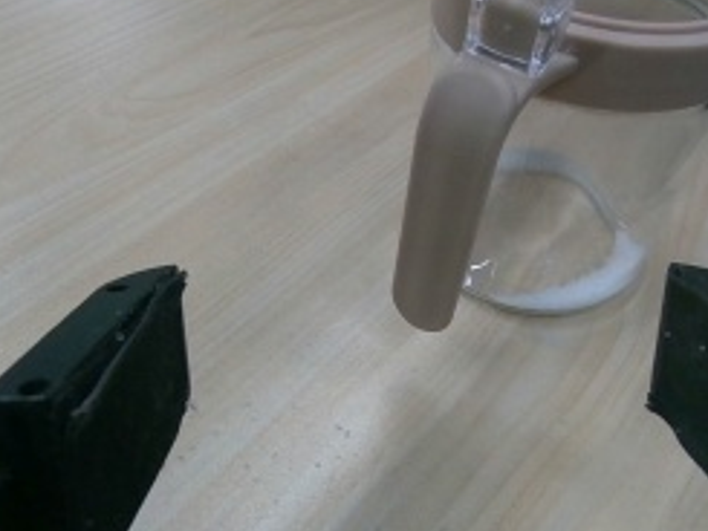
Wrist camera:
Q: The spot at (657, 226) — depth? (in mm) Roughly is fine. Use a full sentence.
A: Relative to the camera, the spot at (657, 226) sits at a depth of 221 mm.
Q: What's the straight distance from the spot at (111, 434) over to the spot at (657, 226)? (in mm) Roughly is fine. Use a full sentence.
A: The spot at (111, 434) and the spot at (657, 226) are 204 mm apart.
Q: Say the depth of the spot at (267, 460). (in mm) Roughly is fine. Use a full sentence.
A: From where the picture was taken, the spot at (267, 460) is about 162 mm away.
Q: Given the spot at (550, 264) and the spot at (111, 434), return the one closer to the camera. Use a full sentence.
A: The nearer to the camera, of the spot at (550, 264) and the spot at (111, 434), is the spot at (111, 434).
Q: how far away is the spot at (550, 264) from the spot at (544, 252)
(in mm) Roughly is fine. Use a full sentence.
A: The spot at (544, 252) and the spot at (550, 264) sit about 5 mm from each other.
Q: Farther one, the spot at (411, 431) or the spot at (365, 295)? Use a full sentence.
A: For the spot at (411, 431) versus the spot at (365, 295), the deeper object is the spot at (365, 295).
